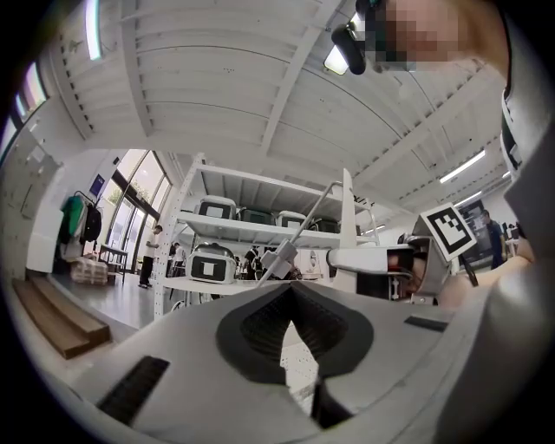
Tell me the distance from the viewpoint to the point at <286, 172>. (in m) Somewhere near 1.970 metres.
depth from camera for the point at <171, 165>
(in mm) Depth: 3263 millimetres.
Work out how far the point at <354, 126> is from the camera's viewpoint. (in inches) Close to 54.7 inches.
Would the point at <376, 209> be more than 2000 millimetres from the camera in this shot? yes
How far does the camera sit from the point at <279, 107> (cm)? I'd estimate 109.7 centimetres.
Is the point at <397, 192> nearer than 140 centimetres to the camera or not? no
